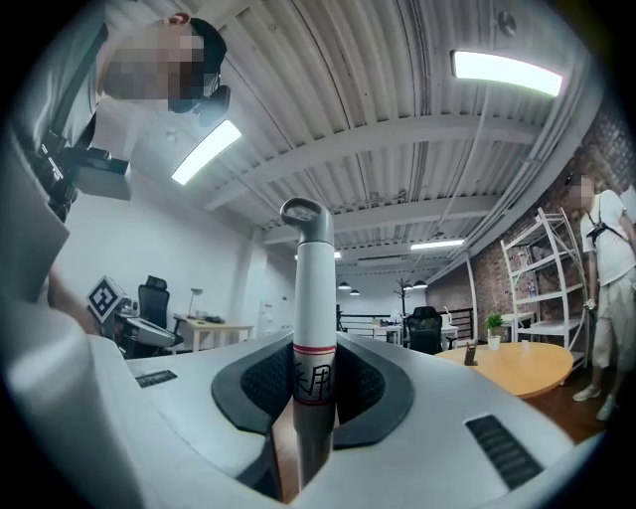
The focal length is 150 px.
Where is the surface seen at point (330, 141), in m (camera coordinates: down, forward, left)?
(-1.491, 1.755, -0.211)

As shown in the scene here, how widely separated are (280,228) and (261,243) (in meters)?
0.758

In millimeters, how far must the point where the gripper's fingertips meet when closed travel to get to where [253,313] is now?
4368

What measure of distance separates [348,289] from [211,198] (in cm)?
652.3

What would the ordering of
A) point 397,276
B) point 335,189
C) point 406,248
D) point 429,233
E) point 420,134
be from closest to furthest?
point 420,134
point 335,189
point 429,233
point 406,248
point 397,276

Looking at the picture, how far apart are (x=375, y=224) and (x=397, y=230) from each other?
1.496m

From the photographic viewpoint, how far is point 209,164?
217.7 centimetres

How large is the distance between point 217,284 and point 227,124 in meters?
3.267

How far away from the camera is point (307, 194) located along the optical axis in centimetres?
297.3

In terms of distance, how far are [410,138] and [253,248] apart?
413.2 cm

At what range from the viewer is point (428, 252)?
4875 millimetres

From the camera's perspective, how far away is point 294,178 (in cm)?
257.8

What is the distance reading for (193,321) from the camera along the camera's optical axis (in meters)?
1.890

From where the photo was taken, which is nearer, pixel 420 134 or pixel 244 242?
pixel 420 134

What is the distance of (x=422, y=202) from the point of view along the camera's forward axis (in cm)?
273.8

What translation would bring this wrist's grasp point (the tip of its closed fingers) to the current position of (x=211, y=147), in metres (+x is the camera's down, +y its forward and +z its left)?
(-1.201, 1.150, 1.125)

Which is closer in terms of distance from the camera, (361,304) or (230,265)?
(230,265)

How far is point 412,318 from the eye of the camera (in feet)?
6.874

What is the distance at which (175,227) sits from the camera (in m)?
2.332

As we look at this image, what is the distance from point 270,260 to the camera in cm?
515.1

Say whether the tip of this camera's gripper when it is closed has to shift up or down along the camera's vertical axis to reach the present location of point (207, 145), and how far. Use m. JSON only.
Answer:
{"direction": "up", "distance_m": 1.213}

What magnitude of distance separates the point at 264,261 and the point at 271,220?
50.60 inches

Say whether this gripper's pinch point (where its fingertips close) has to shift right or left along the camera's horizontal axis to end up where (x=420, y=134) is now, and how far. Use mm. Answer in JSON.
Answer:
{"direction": "right", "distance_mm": 1238}

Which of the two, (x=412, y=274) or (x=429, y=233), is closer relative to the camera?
(x=429, y=233)

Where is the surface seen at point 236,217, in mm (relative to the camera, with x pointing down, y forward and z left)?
(-964, 3796, 2151)

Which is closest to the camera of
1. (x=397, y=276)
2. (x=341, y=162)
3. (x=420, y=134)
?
(x=420, y=134)

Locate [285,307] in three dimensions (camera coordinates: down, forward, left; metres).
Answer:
(2.158, 5.628, 1.133)
